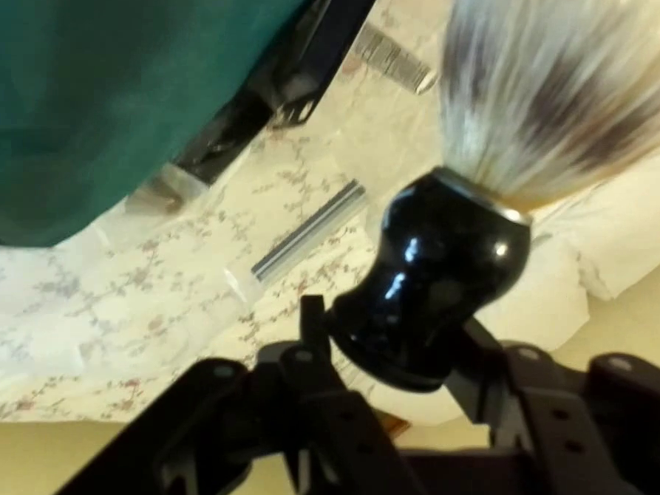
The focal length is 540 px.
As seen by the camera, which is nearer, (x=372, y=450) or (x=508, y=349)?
(x=372, y=450)

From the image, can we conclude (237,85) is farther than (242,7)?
Yes

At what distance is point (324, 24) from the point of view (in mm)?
315

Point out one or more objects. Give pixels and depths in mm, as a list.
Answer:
- glossy black handle (430,272): 142 mm

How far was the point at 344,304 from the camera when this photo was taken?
0.152 m

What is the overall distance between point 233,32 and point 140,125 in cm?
7.0

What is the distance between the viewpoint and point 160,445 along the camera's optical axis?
0.298ft

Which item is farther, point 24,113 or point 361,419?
point 24,113

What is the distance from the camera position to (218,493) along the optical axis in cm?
11.0

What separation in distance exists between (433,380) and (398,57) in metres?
0.353

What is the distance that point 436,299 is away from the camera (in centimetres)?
14.2

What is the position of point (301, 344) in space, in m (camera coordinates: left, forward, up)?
(0.007, 0.131, -0.024)

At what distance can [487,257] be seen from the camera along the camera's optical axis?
14.2cm

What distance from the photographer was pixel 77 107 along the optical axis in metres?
0.221

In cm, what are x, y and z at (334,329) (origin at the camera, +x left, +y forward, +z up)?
(-0.1, 14.8, -2.3)

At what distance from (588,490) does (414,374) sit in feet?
0.231

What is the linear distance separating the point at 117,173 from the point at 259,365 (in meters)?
0.172

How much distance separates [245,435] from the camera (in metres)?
0.117
